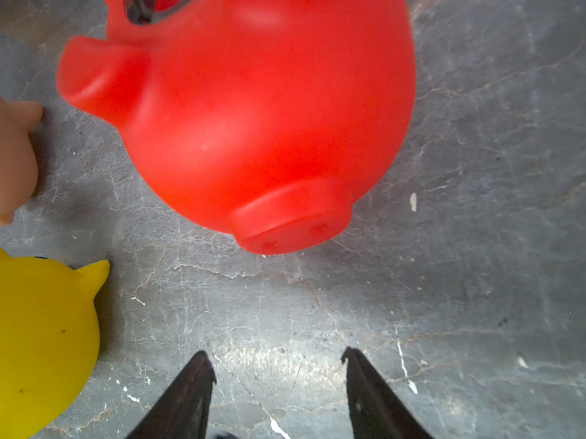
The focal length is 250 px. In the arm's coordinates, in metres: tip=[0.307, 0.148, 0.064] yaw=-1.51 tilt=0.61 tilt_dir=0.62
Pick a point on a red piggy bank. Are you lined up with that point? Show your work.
Red piggy bank: at (256, 99)
Going straight down, the gripper lands at: (311, 316)
Error right in the picture ≈ 0.009 m (measured in the arm's xy plane; from this camera angle, the point appears left of the landing spot)
Error up in the picture ≈ 0.076 m
Picture right, in the arm's axes = (cos(yaw), sin(yaw)) = (cos(-1.51), sin(-1.51)) = (0.061, -0.998)
Picture up, in the arm's axes = (-sin(yaw), cos(yaw)) = (0.998, 0.061)
Move = error right × picture right + error up × picture up = 0.009 × (0.061, -0.998) + 0.076 × (0.998, 0.061) = (0.076, -0.004) m
New position = tip + move = (0.307, 0.148) + (0.076, -0.004) = (0.383, 0.144) m
Distance to move = √(0.076² + (-0.004)²) = 0.076 m
Lined up (within 0.02 m)? 0.076 ≥ 0.02, so no
